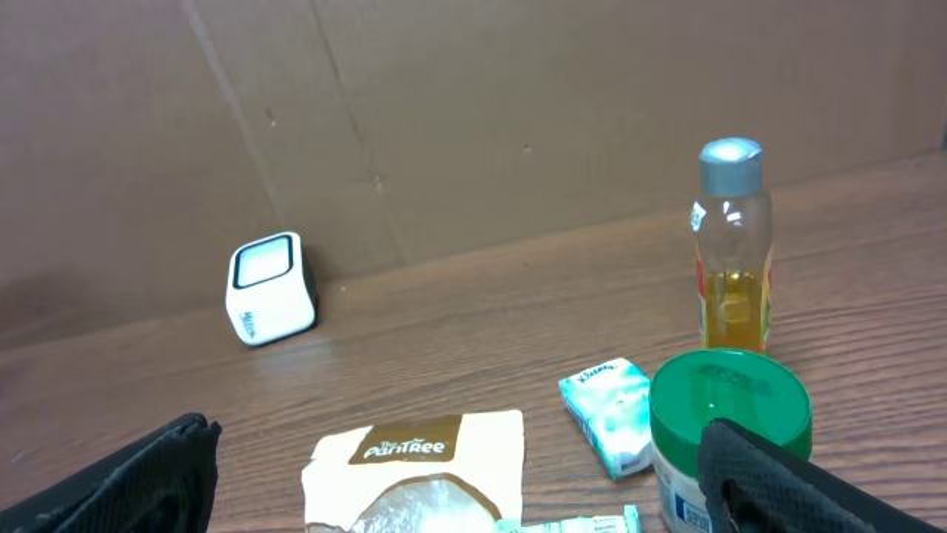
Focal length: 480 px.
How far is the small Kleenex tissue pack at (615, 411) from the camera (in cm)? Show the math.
Physical size ≈ 7.5 cm
Opposite edges: (596, 365), (639, 471)
Size in pixels = √((639 - 596)² + (471 - 365)²) = 114 px
Depth = focal length × physical size / size in pixels = 480 × 7.5 / 114 = 31.6 cm
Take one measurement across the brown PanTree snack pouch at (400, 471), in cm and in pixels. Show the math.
Physical size ≈ 14.9 cm
Opposite edges: (304, 471), (521, 471)
Size in pixels = 521 - 304 = 217 px
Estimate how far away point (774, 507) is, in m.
0.072
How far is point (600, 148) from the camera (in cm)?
57.2
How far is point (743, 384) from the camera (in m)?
0.215
